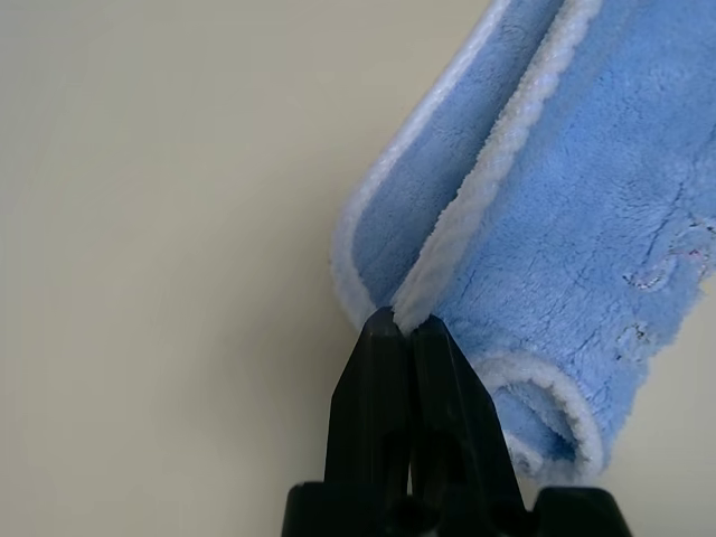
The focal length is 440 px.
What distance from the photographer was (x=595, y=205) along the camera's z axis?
0.439 ft

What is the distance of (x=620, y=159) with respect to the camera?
0.14m

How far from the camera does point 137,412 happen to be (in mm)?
189

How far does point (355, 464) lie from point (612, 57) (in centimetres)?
14.1

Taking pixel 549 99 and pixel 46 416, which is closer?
pixel 549 99

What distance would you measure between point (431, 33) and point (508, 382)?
137 mm

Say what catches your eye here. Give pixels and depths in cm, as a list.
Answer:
- white edging (471, 213): 11.7 cm

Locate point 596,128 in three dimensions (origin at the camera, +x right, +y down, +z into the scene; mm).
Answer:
(74, -44, 136)

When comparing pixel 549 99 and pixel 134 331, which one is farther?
pixel 134 331

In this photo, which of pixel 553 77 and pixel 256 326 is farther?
pixel 256 326

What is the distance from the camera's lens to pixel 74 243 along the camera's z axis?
207mm

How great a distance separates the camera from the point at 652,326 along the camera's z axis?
130 millimetres

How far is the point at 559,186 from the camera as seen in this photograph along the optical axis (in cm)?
13.5

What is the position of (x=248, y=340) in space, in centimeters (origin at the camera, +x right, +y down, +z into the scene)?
(-4.5, 2.8, 18.1)

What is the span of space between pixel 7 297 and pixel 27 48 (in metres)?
0.13

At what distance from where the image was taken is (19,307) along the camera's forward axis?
21.1 centimetres

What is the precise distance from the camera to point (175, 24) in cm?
20.8

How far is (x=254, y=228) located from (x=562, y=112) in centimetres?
12.1
